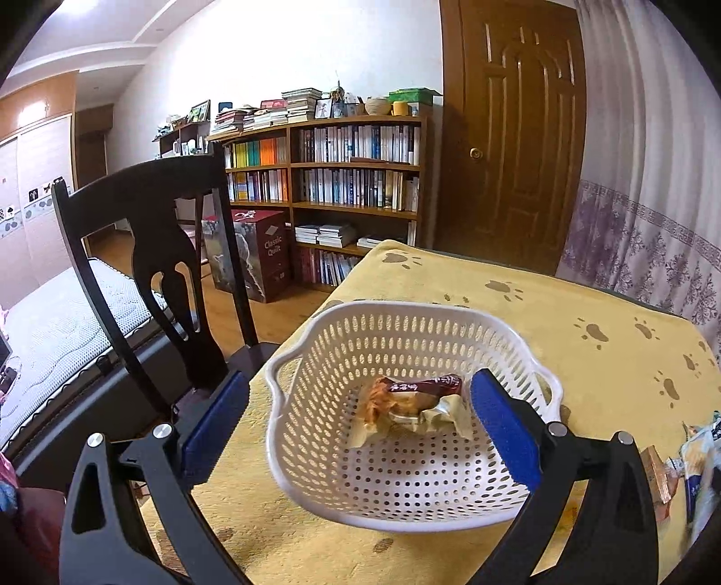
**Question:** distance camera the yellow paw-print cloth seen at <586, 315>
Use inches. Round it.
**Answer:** That's 13 inches.

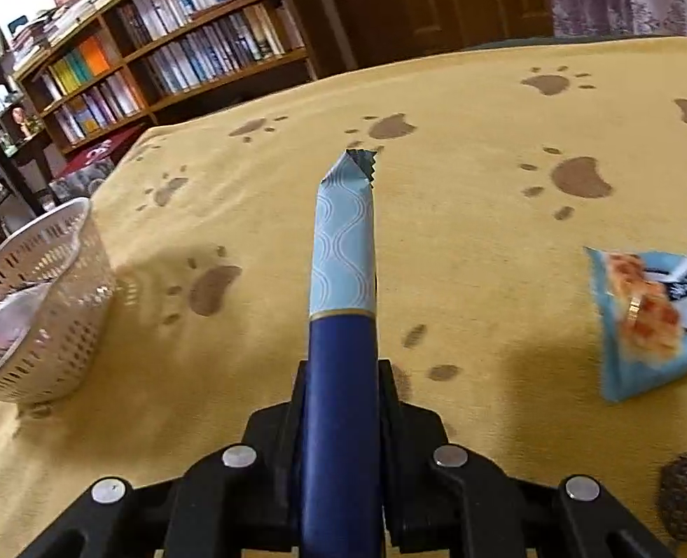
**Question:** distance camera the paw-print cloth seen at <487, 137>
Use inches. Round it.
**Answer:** That's 11 inches.

